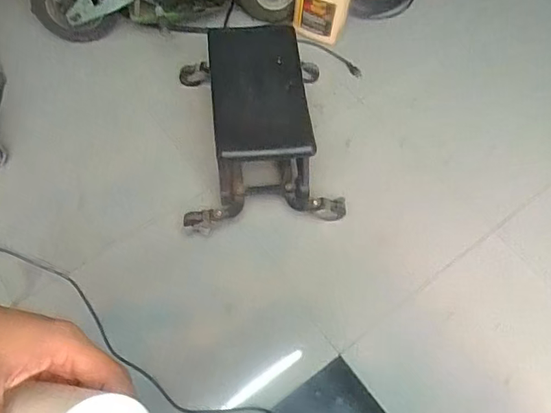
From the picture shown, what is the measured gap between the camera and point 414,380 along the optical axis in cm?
125.2

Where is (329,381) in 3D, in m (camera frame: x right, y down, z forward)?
(0.135, 0.439, 1.258)

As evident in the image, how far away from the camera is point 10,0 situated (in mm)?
1446

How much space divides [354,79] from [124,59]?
0.750 m

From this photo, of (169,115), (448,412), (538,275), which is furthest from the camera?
(169,115)

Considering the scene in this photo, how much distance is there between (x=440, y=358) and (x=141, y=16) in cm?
125.1

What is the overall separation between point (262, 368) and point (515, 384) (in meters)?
0.629

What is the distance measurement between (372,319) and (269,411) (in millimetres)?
350

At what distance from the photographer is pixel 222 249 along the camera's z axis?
1.359 meters

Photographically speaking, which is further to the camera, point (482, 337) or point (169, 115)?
point (169, 115)

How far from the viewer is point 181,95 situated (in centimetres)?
153.2

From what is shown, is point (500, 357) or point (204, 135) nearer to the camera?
point (500, 357)

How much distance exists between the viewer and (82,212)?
1.537 metres

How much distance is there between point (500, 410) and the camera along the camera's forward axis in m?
1.225

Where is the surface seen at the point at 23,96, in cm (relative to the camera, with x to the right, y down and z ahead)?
(-77.9, -33.9, 155.1)

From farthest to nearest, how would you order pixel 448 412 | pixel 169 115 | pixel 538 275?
pixel 169 115 → pixel 538 275 → pixel 448 412

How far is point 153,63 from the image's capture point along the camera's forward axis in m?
1.529

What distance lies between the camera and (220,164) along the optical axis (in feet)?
4.750

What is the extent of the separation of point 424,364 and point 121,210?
0.965 metres

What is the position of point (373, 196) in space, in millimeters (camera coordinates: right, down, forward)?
(314, -32, 1616)

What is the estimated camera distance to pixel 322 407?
1232mm

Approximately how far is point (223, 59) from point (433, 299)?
34.63 inches

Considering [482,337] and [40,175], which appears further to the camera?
[40,175]
